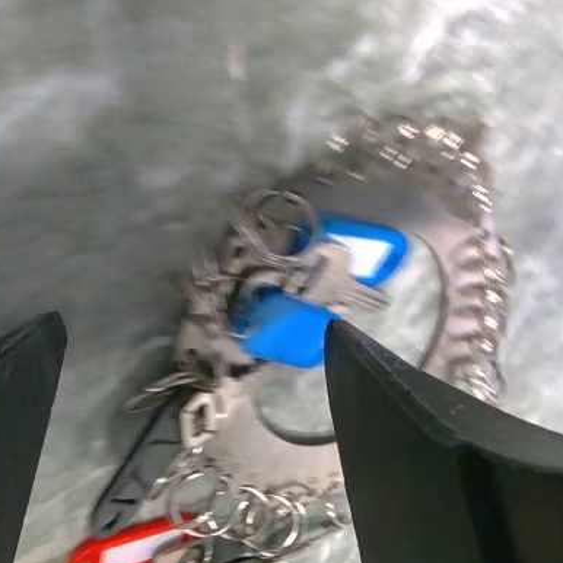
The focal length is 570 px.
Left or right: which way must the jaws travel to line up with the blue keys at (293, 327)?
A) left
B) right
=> B
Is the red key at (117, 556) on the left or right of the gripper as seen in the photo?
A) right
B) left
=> B
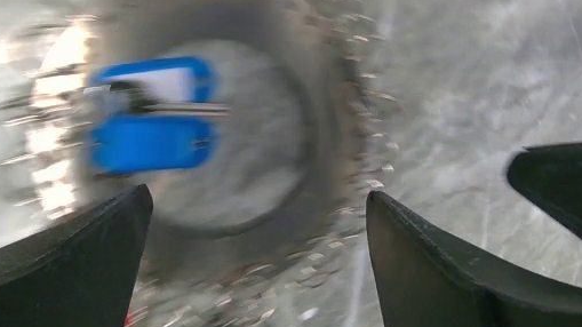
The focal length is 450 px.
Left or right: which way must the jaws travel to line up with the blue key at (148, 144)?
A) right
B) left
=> B
